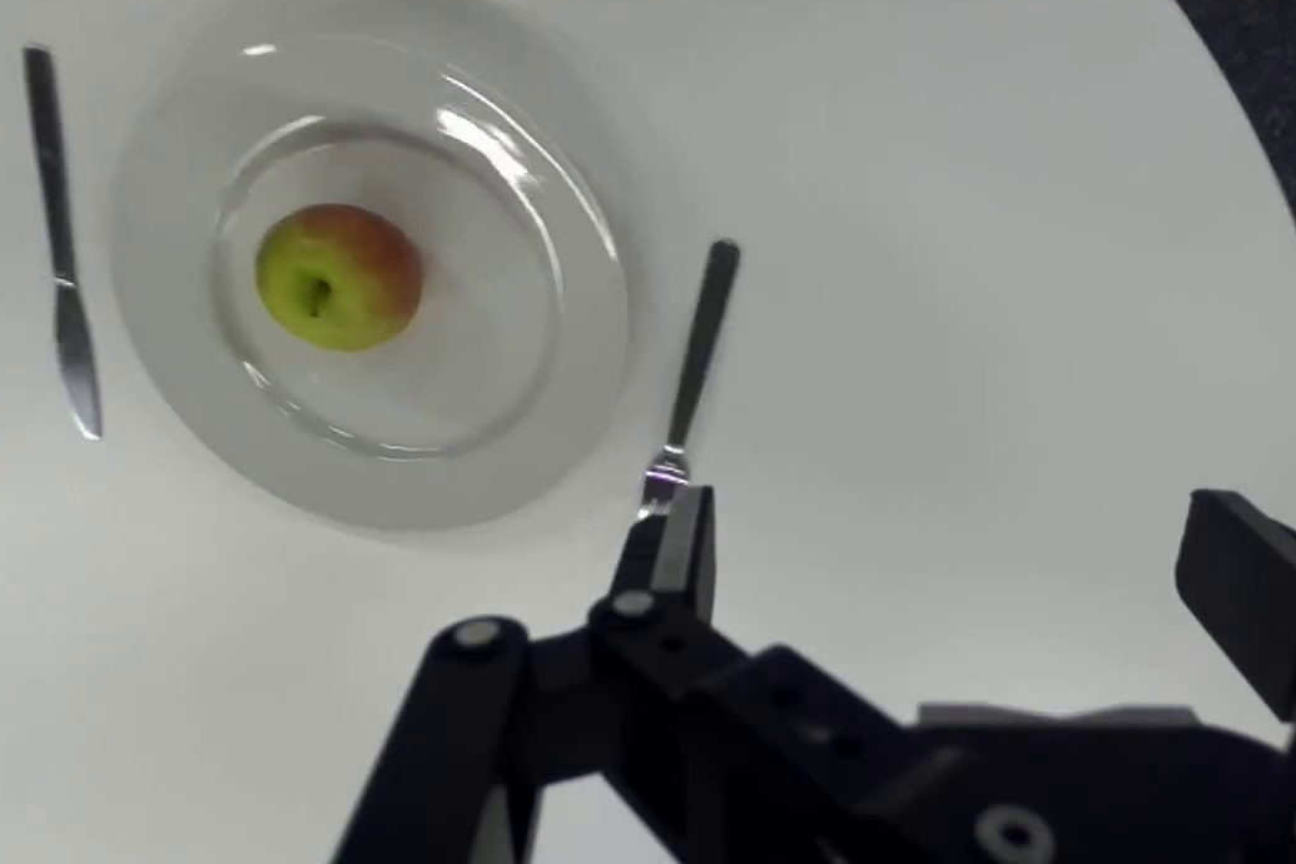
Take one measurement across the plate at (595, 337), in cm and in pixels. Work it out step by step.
Actual size ≈ 25.0 cm
Opposite edges: (112, 271), (617, 229)
Size in the image = √((617 - 112)² + (271 - 229)²) = 507 px
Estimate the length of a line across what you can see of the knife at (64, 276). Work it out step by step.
Actual size ≈ 20.3 cm
Opposite edges: (32, 47), (87, 438)
Size in the image = √((87 - 32)² + (438 - 47)²) = 395 px
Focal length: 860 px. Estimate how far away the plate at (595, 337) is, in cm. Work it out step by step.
Distance from the camera = focal length × actual size / size in the image = 860 × 25.0 / 507 = 42.4 cm
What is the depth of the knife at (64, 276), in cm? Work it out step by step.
Distance from the camera = focal length × actual size / size in the image = 860 × 20.3 / 395 = 44.2 cm
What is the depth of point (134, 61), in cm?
40.8
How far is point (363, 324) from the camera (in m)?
0.39
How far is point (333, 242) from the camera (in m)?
0.38
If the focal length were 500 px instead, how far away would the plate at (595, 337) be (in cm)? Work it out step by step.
Distance from the camera = focal length × actual size / size in the image = 500 × 25.0 / 507 = 24.7 cm
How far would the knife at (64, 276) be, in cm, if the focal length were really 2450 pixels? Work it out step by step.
Distance from the camera = focal length × actual size / size in the image = 2450 × 20.3 / 395 = 125.9 cm
